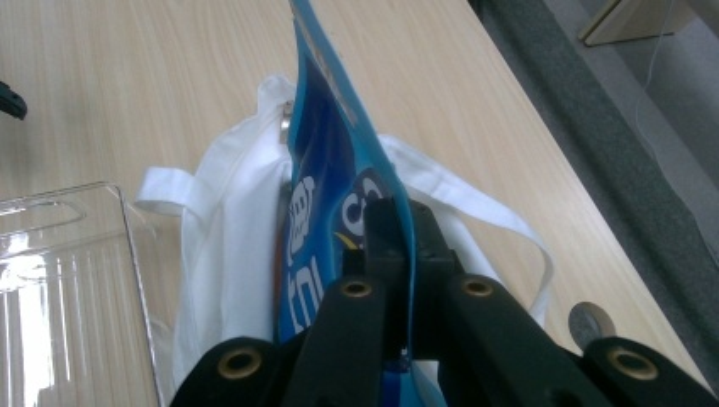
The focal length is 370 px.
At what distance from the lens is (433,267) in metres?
0.078

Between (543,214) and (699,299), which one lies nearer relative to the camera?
(543,214)

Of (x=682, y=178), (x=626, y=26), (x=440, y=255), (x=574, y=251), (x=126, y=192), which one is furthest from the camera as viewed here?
(x=626, y=26)

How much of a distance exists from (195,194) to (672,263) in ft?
4.734

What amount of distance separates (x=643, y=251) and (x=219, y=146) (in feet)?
4.451

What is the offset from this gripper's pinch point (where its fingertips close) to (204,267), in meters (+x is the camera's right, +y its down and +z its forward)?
(-0.109, 0.035, 0.127)

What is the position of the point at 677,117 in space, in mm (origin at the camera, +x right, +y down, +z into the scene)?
(1227, -330, 1408)

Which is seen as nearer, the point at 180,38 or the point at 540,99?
the point at 180,38

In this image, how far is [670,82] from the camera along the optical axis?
148.5cm

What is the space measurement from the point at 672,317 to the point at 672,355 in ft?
3.260

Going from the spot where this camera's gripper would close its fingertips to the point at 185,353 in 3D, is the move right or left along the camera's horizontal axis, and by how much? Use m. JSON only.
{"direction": "left", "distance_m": 0.135}

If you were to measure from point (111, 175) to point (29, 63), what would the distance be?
0.147 metres

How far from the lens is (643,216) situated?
3.957 ft

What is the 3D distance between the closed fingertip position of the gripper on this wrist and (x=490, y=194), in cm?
30.1

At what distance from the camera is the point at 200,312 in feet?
0.748

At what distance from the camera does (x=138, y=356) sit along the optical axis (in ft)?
0.877

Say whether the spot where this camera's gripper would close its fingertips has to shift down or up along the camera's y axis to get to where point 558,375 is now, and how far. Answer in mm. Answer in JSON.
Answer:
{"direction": "down", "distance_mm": 17}

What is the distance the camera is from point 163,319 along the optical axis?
0.279 metres

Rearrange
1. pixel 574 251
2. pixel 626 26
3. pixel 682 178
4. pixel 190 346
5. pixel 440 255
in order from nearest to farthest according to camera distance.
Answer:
1. pixel 440 255
2. pixel 190 346
3. pixel 574 251
4. pixel 682 178
5. pixel 626 26

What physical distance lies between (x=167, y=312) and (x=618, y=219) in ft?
4.389

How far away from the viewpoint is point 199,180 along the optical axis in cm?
24.4

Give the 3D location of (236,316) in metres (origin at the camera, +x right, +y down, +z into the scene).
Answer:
(-0.067, 0.062, 0.201)

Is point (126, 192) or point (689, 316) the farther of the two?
point (689, 316)

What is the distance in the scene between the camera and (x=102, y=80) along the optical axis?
1.160 ft

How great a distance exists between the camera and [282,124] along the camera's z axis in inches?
11.40

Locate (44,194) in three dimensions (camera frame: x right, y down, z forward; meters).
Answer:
(-0.260, -0.008, 0.303)

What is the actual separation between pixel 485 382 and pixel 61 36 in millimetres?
481
